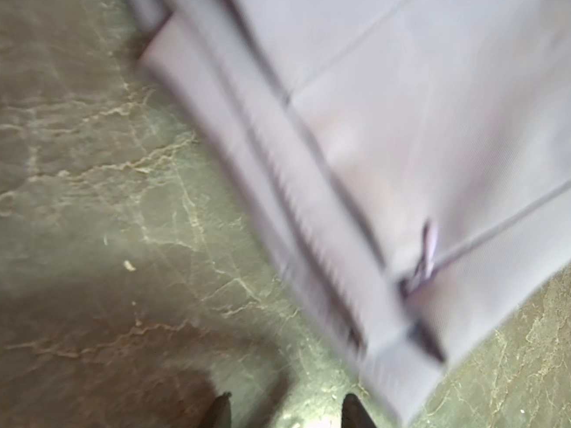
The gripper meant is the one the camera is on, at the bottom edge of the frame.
1. Quick one: in the hand's frame, is the cloth located at x=441, y=133 up or down from the tool line, and how far in mm?
up by 74 mm
2. Should the hand be moved left or right to match up with the cloth located at x=441, y=133?
right
3. How far in the gripper's pointing direction does the cloth located at x=441, y=133 lie beyond the fingertips in mm?
45 mm
